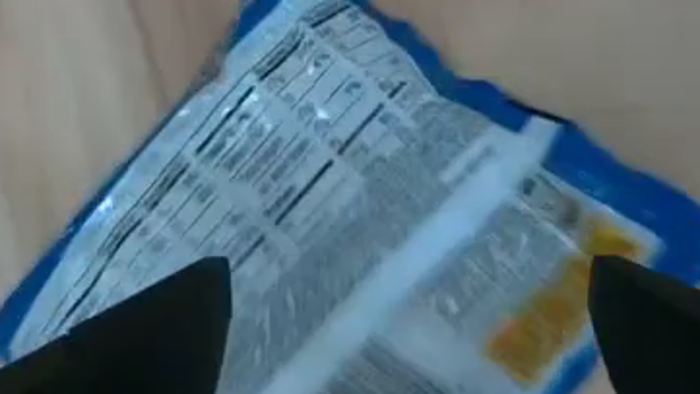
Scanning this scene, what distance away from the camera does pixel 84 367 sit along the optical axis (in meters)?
0.067

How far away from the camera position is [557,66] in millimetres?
156

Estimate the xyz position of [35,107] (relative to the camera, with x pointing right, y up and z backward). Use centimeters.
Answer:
(-9.0, 2.6, -17.8)

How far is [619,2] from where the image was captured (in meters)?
0.149

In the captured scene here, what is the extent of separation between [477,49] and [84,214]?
0.390 ft

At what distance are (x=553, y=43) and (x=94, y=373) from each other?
0.131 meters

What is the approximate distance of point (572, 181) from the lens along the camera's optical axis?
160 millimetres

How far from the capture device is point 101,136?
0.176 meters

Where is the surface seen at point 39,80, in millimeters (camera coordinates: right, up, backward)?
(-88, 33, -177)

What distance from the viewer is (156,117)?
0.565ft

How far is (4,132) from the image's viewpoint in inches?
7.15

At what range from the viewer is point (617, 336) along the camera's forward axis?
0.320ft

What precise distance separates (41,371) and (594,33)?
0.139 meters

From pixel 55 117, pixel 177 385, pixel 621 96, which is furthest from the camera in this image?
pixel 55 117

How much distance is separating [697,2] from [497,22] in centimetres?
4.6

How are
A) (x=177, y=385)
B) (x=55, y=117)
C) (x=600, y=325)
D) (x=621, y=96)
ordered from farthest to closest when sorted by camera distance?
(x=55, y=117) > (x=621, y=96) > (x=600, y=325) > (x=177, y=385)

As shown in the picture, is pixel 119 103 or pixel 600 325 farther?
pixel 119 103

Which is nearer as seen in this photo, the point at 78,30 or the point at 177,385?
the point at 177,385

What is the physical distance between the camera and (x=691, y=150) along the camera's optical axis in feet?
0.512

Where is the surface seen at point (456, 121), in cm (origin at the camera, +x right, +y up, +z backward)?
(2.7, 2.0, -16.2)

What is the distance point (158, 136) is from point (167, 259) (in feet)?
0.112

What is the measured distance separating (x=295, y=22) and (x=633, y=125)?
9.0 cm
